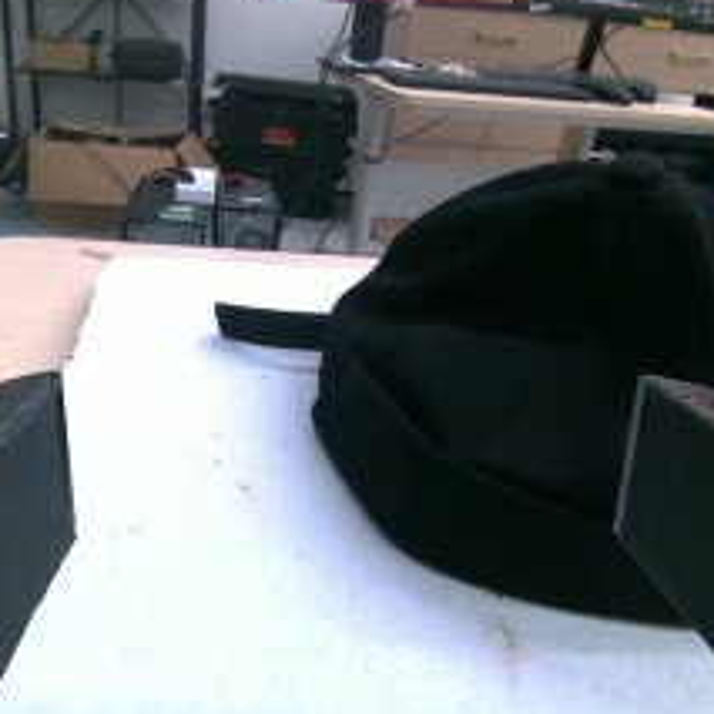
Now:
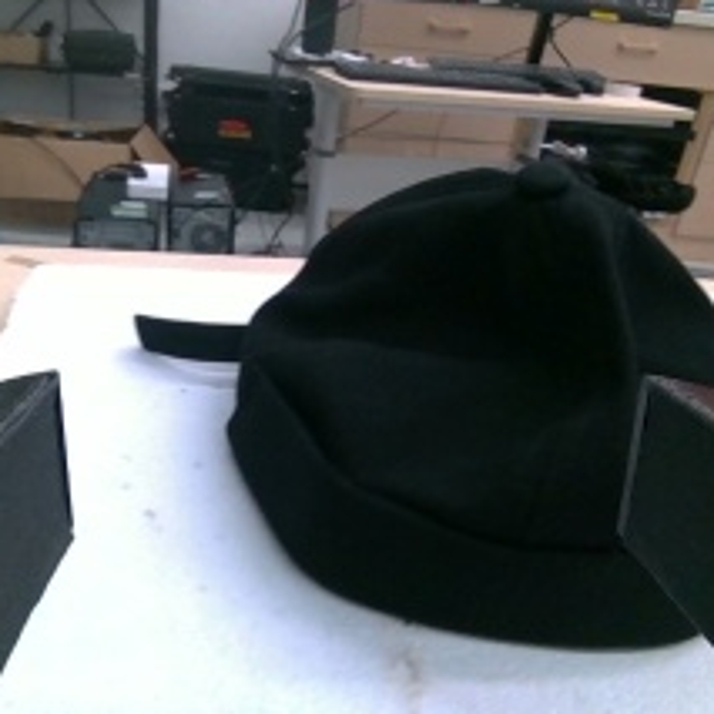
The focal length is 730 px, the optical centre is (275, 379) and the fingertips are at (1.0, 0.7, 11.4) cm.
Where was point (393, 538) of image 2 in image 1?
[490, 511]
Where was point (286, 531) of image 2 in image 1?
[376, 506]
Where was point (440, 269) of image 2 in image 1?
[529, 258]
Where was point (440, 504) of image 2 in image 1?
[539, 479]
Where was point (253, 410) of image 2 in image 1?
[342, 392]
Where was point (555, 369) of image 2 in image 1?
[650, 355]
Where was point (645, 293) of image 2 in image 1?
out of view
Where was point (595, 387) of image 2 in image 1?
[692, 372]
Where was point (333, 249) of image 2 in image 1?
[415, 241]
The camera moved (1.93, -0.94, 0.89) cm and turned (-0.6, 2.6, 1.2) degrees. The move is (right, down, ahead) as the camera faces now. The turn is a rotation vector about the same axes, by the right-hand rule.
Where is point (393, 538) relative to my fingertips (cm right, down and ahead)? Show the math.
In image 1: (490, 511)
Lens distortion: small
Corrected for the turn = (490, 511) rotated by (0.6, -2.6, -1.2) degrees = (457, 497)
Shift in x = 457 - 393 = 64 px
Pixels from centre = 457 - 275 = 182 px
Depth = (focal length * move right - pixels from centre * move ahead) / shift = (730 * 1.93 - 182 * 0.89) / 64 = (1408.9 - 161.98) / 64 = 1246.92 / 64 = 19.5 cm
Right of the camera = (x - centre x) * depth / focal length = (393 - 275) * 19.5 / 730 = 3.2 cm
Down from the camera = (y - centre y) * depth / focal length = (538 - 379) * 19.5 / 730 = 4.2 cm
From the fingertips = (right, down, depth) - fingertips = (3.2, 4.2, 19.5) - (1.0, 0.7, 11.4) = (2.2, 3.5, 8.1) cm
If I closed now, would that point be between the fingertips? no
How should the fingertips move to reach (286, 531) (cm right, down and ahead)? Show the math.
In image 1: (376, 506)
Lens distortion: small
Corrected for the turn = (376, 506) rotated by (0.6, -2.6, -1.2) degrees = (345, 496)
Shift in x = 345 - 286 = 59 px
Pixels from centre = 345 - 275 = 70 px
Depth = (focal length * move right - pixels from centre * move ahead) / shift = (730 * 1.93 - 70 * 0.89) / 59 = (1408.9 - 62.3) / 59 = 1346.6 / 59 = 22.8 cm
Right of the camera = (x - centre x) * depth / focal length = (286 - 275) * 22.8 / 730 = 0.3 cm
Down from the camera = (y - centre y) * depth / focal length = (531 - 379) * 22.8 / 730 = 4.7 cm
From the fingertips = (right, down, depth) - fingertips = (0.3, 4.7, 22.8) - (1.0, 0.7, 11.4) = (-0.7, 4.0, 11.4) cm
If I closed now, would that point be between the fingertips? no
